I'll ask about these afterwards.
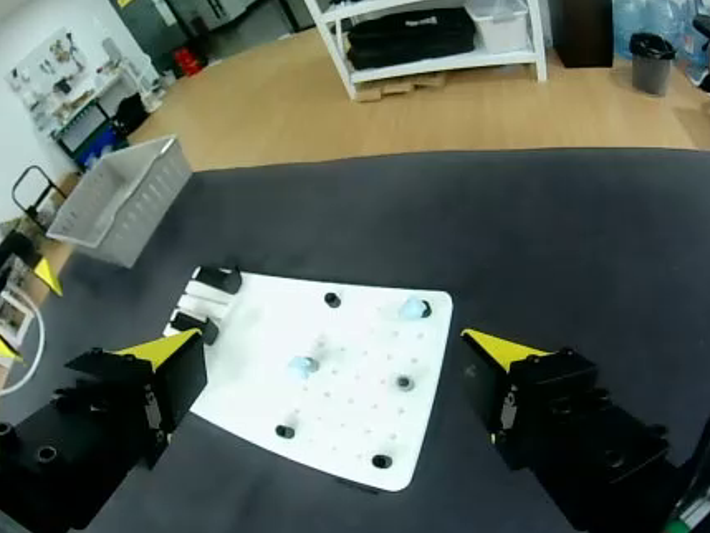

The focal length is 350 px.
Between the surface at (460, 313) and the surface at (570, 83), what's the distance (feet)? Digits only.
5.8
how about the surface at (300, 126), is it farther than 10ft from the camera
no
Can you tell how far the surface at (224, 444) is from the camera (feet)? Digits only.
0.9
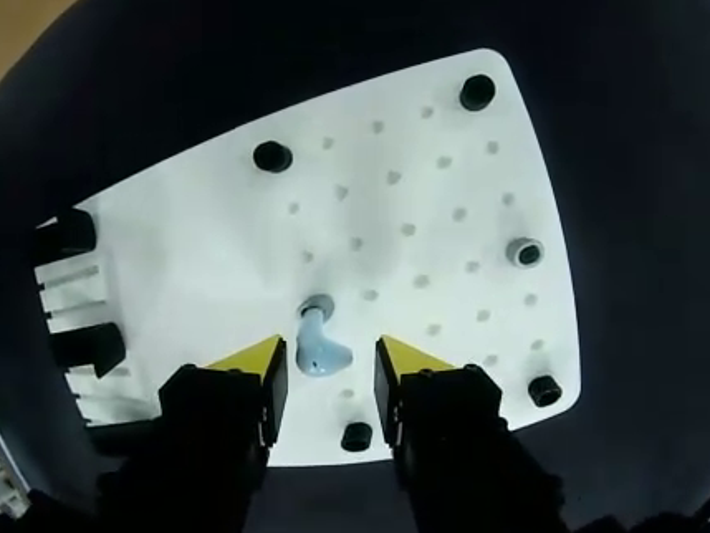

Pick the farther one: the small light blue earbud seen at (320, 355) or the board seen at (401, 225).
board
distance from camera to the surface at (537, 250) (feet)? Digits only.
0.4
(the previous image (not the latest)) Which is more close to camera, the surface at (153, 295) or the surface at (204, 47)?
surface at (153, 295)
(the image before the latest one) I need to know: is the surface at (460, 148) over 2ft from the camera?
yes
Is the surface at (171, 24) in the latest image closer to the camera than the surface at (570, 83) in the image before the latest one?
yes
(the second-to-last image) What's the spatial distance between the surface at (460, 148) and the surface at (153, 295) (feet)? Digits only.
4.5
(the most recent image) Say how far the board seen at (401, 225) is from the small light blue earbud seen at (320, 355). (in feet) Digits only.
0.2
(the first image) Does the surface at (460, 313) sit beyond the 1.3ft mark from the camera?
no
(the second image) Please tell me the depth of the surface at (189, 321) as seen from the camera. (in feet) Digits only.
0.5
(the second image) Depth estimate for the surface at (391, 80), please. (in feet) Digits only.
0.4
